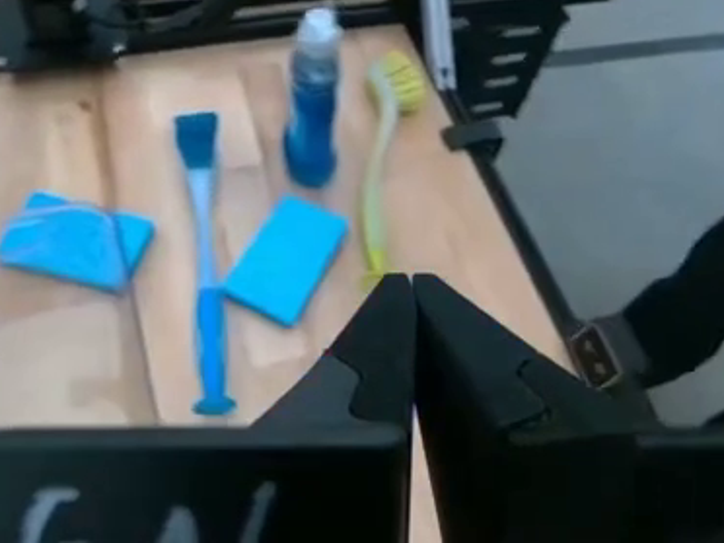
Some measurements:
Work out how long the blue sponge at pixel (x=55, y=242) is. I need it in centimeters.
11.1
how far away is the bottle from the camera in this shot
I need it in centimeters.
46.5
